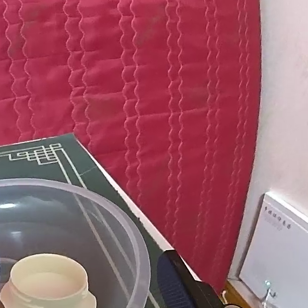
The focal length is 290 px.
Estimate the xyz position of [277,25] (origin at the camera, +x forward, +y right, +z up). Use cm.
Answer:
(63.1, 32.6, 31.5)

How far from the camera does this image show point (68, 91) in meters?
0.479

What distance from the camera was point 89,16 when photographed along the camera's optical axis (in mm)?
452

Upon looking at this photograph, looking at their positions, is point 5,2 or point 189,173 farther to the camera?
point 189,173

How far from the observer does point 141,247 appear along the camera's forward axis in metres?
0.192

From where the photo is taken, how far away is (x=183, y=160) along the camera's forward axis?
2.096 feet

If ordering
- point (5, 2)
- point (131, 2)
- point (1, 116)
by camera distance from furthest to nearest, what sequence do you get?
point (131, 2) > point (1, 116) > point (5, 2)

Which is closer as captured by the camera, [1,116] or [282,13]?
[1,116]

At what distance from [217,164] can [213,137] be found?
74 mm

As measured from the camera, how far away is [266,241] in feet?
2.557

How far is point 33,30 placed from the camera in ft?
1.356

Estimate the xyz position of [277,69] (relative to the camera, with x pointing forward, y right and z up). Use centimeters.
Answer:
(67.3, 32.4, 21.3)

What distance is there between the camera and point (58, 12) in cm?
42.3

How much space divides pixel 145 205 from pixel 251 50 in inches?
17.78

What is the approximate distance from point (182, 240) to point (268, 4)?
643 millimetres

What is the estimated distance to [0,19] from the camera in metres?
0.380

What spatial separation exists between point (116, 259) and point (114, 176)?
35.5cm
